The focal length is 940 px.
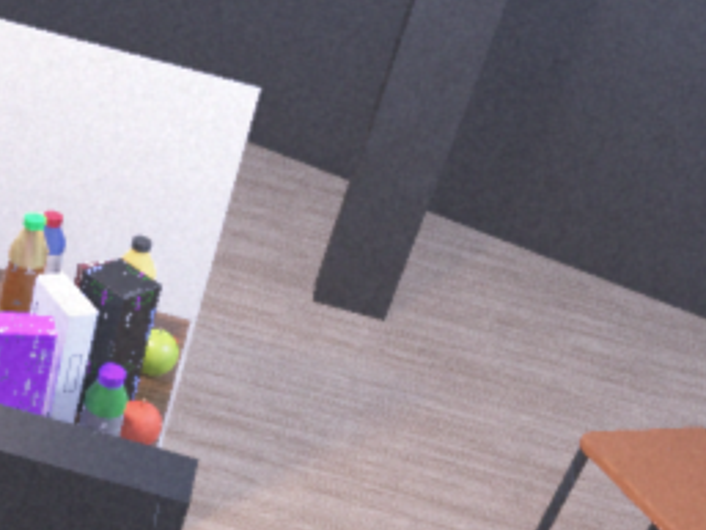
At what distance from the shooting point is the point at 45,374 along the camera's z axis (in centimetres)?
100.4

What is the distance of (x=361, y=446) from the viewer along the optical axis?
8.945ft

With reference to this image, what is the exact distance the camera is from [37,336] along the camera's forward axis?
975mm

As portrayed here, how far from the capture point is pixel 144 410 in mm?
1123

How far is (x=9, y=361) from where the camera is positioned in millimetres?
977
